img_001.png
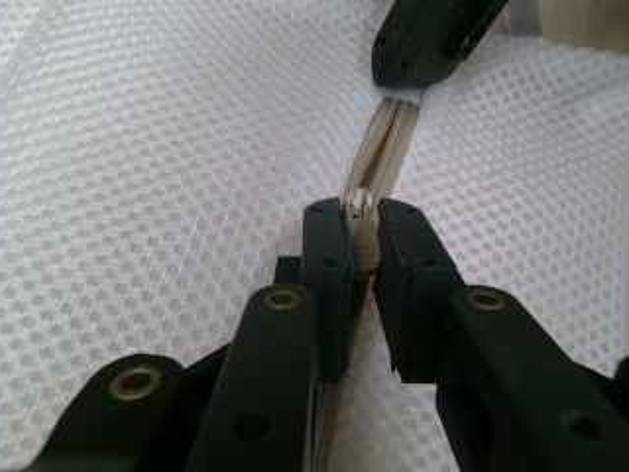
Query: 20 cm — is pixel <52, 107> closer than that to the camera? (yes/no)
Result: yes
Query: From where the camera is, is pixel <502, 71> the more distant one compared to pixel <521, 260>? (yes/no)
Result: yes
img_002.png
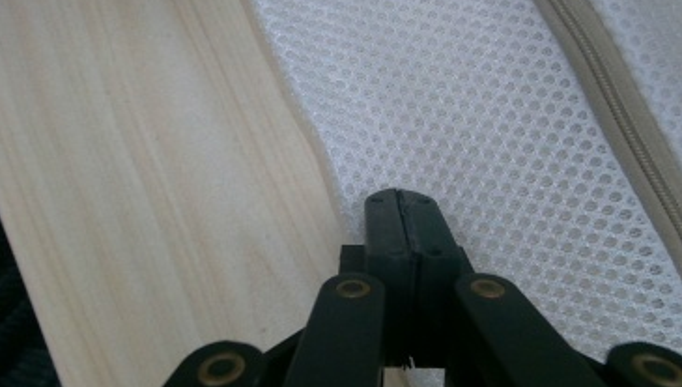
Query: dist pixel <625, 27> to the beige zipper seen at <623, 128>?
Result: roughly 2.9 cm
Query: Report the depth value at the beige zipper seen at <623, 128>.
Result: 10.7 cm, roughly.
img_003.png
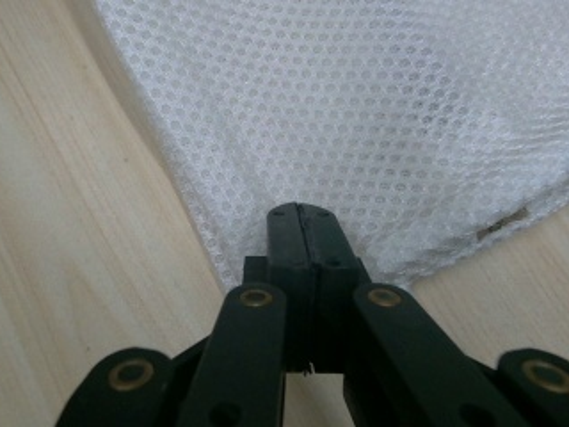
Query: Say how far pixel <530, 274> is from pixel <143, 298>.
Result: The distance is about 11.4 cm.
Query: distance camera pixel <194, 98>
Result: Estimated at 10.5 cm.
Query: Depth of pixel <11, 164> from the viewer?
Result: Depth: 12.0 cm.
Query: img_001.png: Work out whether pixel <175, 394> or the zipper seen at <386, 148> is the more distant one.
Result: Looks like the zipper seen at <386, 148>.
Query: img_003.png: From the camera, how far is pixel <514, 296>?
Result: Maybe 11.4 cm.
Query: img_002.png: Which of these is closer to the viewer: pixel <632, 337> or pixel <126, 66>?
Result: That's pixel <632, 337>.
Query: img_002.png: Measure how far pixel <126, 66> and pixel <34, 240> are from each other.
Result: It's about 6.0 cm.
